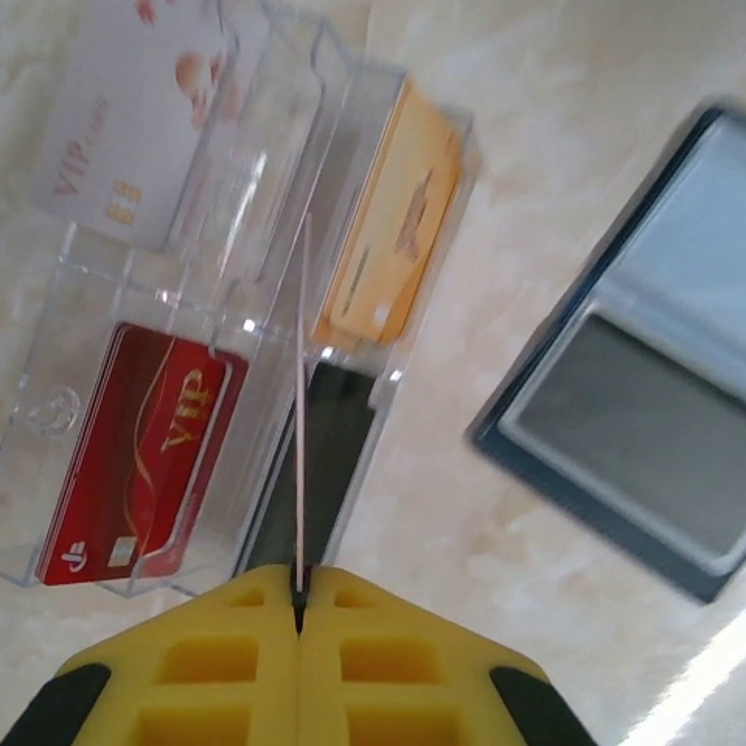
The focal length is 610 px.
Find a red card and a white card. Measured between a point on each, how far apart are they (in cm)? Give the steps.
Red card: pixel (145, 453), depth ≈ 20.1 cm
White card: pixel (118, 140), depth ≈ 18.3 cm
Gap in the image plane ≈ 9.6 cm
Depth gap = 20.1 − 18.3 = 1.8 cm
Distance = √(gap in the image plane² + depth gap²) = √(9.6² + 1.8²) = 9.8 cm
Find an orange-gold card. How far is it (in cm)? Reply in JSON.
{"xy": [390, 216], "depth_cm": 22.2}
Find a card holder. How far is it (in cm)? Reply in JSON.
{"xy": [679, 421], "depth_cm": 22.0}
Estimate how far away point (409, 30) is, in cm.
25.8
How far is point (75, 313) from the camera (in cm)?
29.5
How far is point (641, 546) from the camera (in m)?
0.225
